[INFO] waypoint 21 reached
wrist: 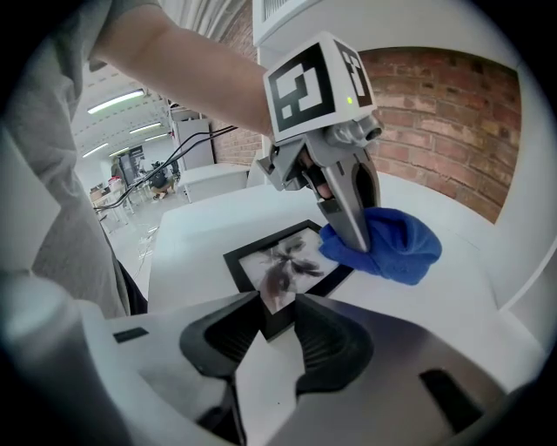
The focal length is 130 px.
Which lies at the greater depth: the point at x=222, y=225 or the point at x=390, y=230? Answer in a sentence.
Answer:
Of the point at x=222, y=225 and the point at x=390, y=230, the one farther from the camera is the point at x=222, y=225.
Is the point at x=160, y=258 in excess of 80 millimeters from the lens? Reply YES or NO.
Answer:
YES.
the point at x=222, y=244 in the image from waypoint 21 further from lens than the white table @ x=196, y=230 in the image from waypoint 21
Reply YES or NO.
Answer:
NO.
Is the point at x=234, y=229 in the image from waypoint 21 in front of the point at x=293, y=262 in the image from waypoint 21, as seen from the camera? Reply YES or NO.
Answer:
NO.
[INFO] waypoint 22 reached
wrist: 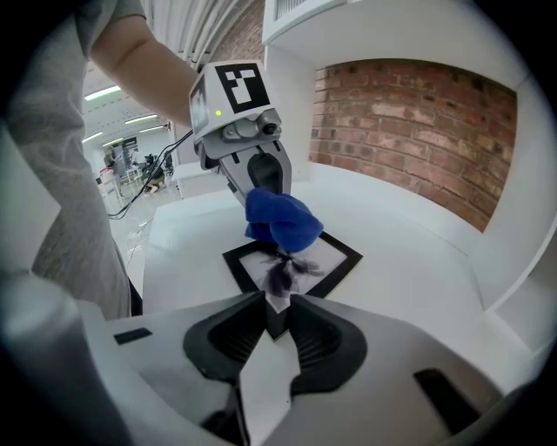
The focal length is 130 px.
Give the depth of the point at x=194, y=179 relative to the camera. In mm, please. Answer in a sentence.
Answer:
The estimated depth of the point at x=194, y=179 from the camera is 771 millimeters.
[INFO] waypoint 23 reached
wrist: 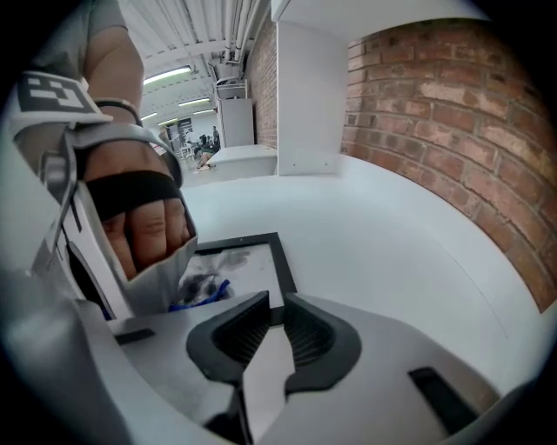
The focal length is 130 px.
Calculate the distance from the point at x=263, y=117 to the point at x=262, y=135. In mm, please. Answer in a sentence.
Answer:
The 3D distance between the point at x=263, y=117 and the point at x=262, y=135 comes to 253 millimeters.
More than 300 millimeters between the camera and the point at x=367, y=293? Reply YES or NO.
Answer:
NO.
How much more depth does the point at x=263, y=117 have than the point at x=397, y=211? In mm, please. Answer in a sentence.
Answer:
The offset in depth of the point at x=263, y=117 relative to the point at x=397, y=211 is 1170 millimeters.
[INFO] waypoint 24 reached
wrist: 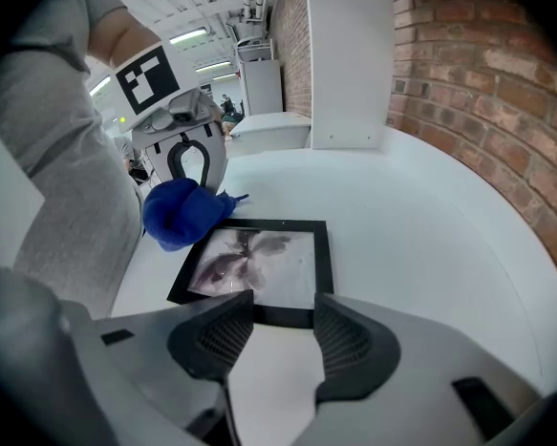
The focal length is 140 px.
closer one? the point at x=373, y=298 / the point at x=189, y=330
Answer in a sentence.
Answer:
In this photo, of the point at x=373, y=298 and the point at x=189, y=330, the one closer to the camera is the point at x=189, y=330.
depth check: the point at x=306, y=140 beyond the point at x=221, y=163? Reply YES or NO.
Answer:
YES.
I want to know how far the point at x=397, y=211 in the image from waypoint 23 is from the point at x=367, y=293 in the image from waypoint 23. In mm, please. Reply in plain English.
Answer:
Straight-line distance, the point at x=397, y=211 in the image from waypoint 23 to the point at x=367, y=293 in the image from waypoint 23: 258 millimeters.
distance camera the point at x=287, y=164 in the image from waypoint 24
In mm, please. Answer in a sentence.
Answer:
The point at x=287, y=164 in the image from waypoint 24 lies at roughly 320 millimeters from the camera.
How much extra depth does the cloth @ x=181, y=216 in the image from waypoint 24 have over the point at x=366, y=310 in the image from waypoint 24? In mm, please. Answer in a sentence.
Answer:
The additional distance from the camera to the cloth @ x=181, y=216 in the image from waypoint 24, beyond the point at x=366, y=310 in the image from waypoint 24, is 60 millimeters.
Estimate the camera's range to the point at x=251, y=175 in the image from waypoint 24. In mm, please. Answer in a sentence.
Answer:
In camera coordinates, the point at x=251, y=175 in the image from waypoint 24 has a depth of 294 millimeters.
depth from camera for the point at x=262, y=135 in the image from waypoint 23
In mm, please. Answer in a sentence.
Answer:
The point at x=262, y=135 in the image from waypoint 23 sits 1625 millimeters from the camera.
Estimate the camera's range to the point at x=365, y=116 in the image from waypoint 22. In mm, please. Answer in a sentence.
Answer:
The estimated depth of the point at x=365, y=116 in the image from waypoint 22 from the camera is 350 millimeters.
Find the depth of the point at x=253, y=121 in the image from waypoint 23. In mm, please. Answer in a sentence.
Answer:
The distance between the lens and the point at x=253, y=121 in the image from waypoint 23 is 1765 millimeters.
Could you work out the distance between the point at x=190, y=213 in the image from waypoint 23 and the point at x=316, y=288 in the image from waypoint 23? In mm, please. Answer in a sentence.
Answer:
The actual distance between the point at x=190, y=213 in the image from waypoint 23 and the point at x=316, y=288 in the image from waypoint 23 is close to 273 millimeters.
